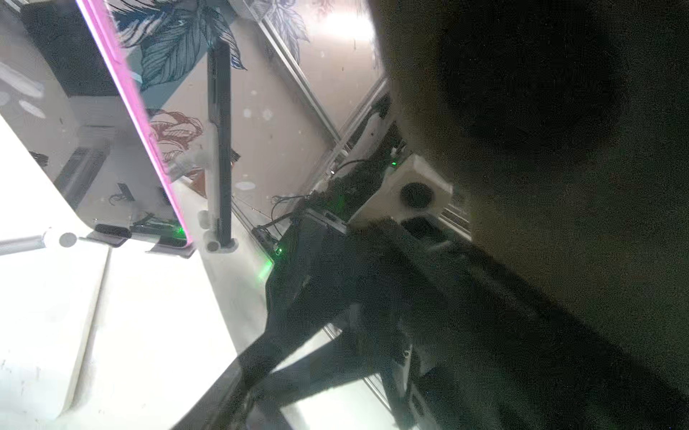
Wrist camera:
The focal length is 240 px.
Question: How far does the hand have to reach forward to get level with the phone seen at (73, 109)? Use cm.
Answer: About 3.7 centimeters.

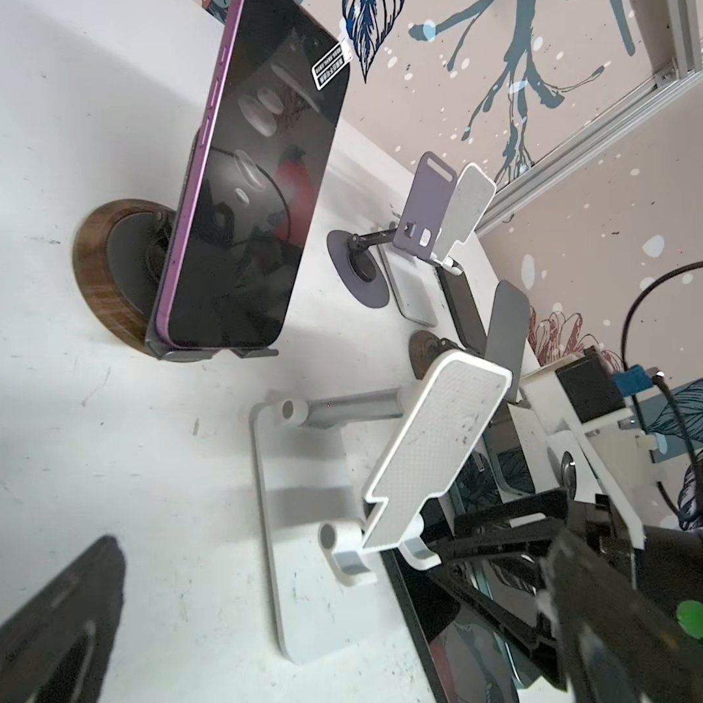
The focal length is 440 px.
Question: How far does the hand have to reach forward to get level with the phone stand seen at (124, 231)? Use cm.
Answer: About 15.5 centimeters.

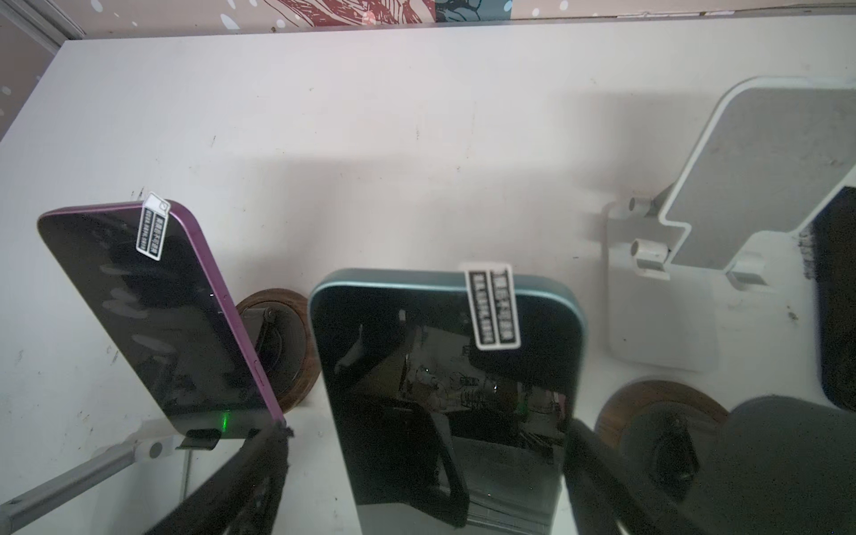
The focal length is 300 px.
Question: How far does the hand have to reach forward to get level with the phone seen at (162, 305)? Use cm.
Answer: About 6.0 centimeters.

